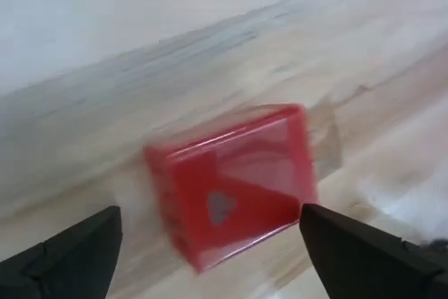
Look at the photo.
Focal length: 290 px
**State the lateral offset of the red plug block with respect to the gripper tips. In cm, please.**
0.5 to the right

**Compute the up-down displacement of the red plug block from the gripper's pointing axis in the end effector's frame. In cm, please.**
1.9 up

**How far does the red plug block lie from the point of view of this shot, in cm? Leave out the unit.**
10.5

